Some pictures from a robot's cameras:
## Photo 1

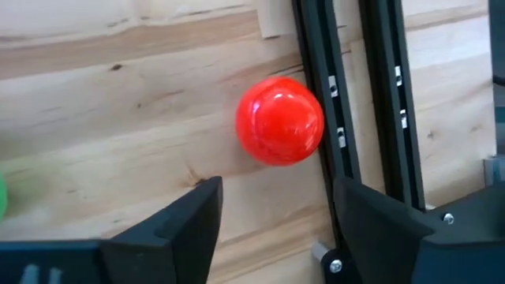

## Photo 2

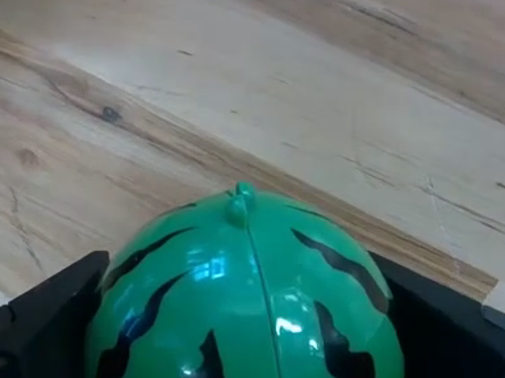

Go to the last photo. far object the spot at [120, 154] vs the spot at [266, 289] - the spot at [120, 154]
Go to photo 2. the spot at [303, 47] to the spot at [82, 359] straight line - 85 millimetres
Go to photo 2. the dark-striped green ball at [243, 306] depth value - 66 millimetres
